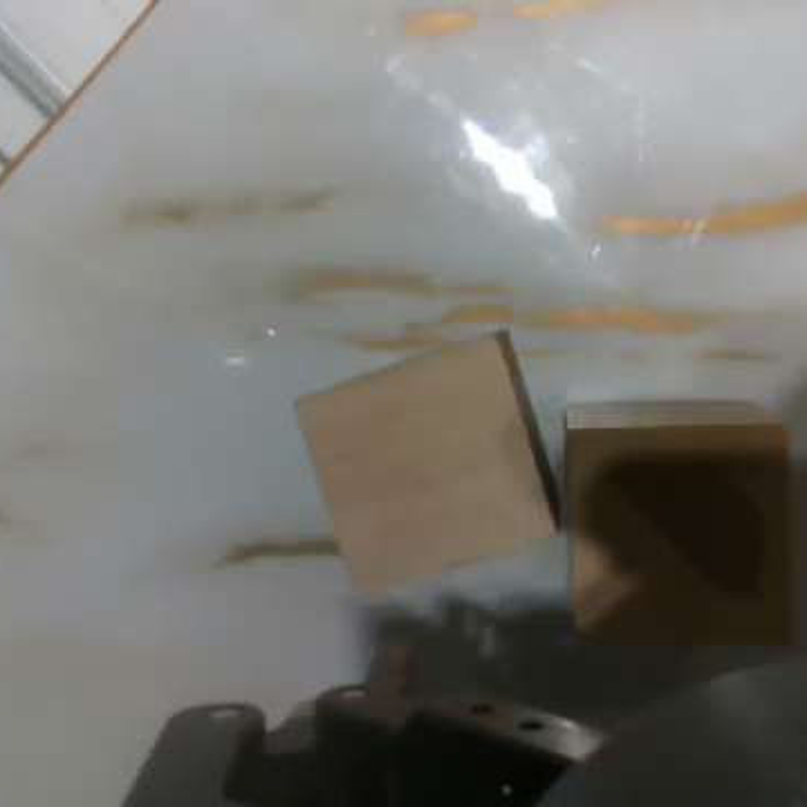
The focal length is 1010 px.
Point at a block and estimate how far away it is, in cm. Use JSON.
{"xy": [424, 438], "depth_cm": 23.1}
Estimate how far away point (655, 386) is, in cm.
27.3
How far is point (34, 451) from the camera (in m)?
0.29
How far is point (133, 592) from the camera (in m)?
0.30
